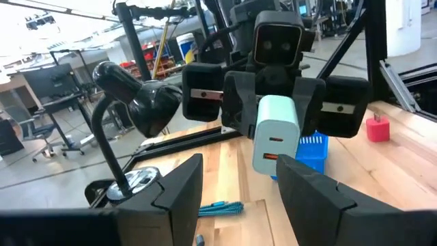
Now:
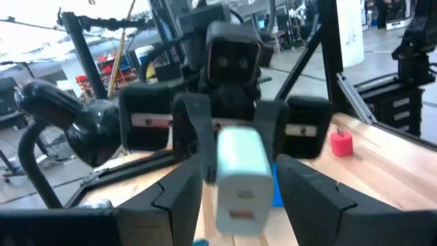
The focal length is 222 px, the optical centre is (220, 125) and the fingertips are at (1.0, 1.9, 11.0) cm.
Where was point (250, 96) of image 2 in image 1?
[291, 75]
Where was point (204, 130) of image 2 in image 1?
[248, 99]
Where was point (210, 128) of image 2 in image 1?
[253, 99]
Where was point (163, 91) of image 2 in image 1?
[216, 70]
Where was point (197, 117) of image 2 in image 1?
[244, 91]
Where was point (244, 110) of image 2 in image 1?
[284, 88]
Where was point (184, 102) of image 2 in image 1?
[233, 77]
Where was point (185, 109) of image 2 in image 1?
[234, 83]
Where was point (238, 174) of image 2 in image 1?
[271, 119]
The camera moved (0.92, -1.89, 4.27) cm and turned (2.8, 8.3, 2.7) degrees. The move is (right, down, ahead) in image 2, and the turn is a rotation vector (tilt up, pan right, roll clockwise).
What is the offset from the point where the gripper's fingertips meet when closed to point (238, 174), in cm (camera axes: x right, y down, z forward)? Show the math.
In image 1: (271, 119)
Lens distortion: small
Corrected for the turn = (271, 119) rotated by (-2.8, -8.3, -2.7) degrees = (238, 128)
Disparity in y = 128 - 174 = -46 px
Pixels from centre = 128 - 125 = 3 px
Depth = (focal length * move down - pixels from centre * move ahead) / disparity = (222 * (-1.89) - 3 * 4.27) / (-46) = (-419.58 - 12.81) / (-46) = -432.39 / (-46) = 9.4 cm
Right of the camera = (x - centre x) * depth / focal length = (238 - 220) * 9.4 / 222 = 0.8 cm
Down from the camera = (y - centre y) * depth / focal length = (174 - 125) * 9.4 / 222 = 2.1 cm
From the fingertips = (right, down, depth) - fingertips = (0.8, 2.1, 9.4) - (1.0, 1.9, 11.0) = (-0.2, 0.2, -1.6) cm
Between the fingers? yes
